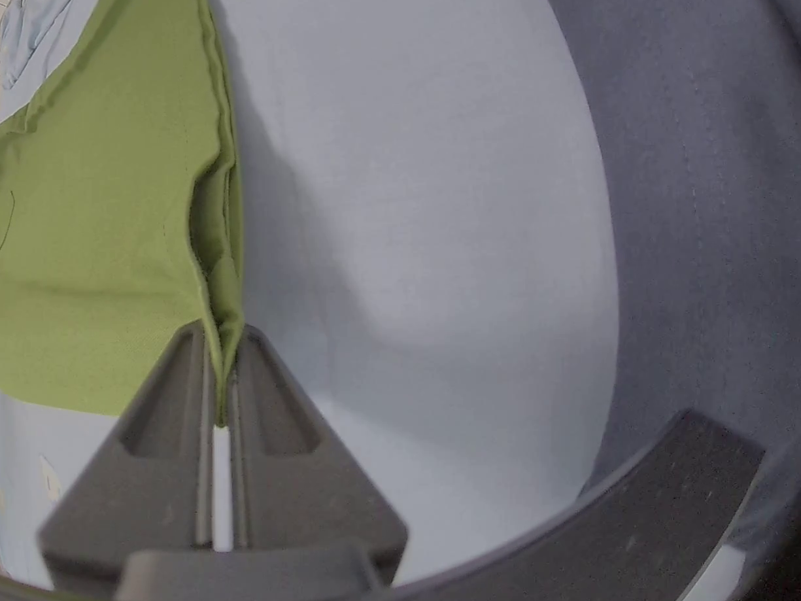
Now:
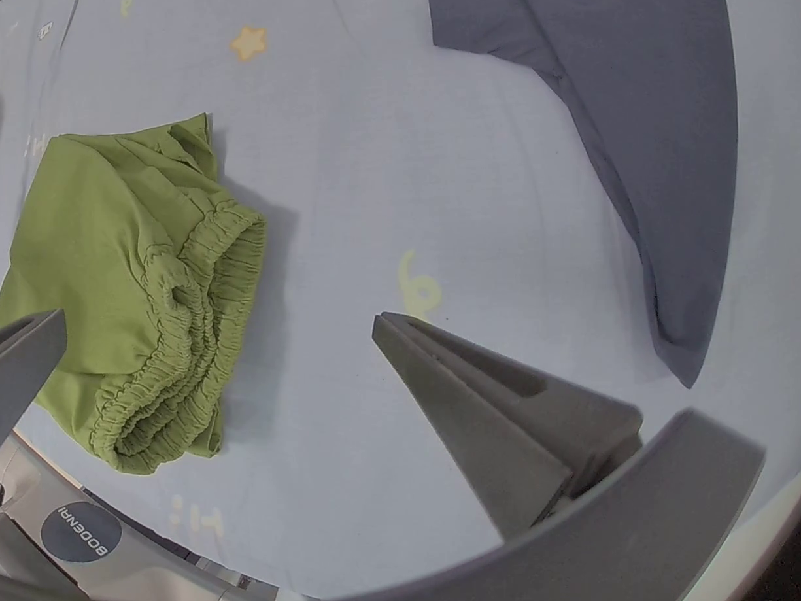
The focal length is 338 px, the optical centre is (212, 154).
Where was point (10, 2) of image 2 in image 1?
[15, 93]
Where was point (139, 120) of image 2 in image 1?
hidden
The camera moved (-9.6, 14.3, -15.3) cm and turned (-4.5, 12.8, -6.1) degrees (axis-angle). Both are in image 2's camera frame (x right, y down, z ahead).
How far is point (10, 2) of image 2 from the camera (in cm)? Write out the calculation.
Match in image 1: (15, 93)
Lens distortion: too large to triangulate
Depth ≈ 80.6 cm
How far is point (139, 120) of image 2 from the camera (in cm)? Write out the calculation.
Match in image 1: hidden, so can't triangulate
Depth ≈ 33.5 cm
